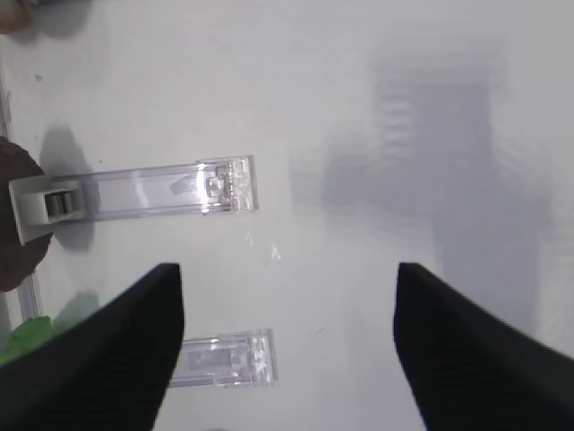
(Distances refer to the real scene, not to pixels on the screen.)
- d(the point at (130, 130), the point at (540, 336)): 31 centimetres.
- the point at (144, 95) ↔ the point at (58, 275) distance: 14 centimetres.
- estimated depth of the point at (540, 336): 31 centimetres.
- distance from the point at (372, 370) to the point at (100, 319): 27 centimetres.
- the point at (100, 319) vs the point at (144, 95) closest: The point at (100, 319).
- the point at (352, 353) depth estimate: 32 centimetres.
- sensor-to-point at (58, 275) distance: 32 centimetres.
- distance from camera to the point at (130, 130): 30 centimetres.
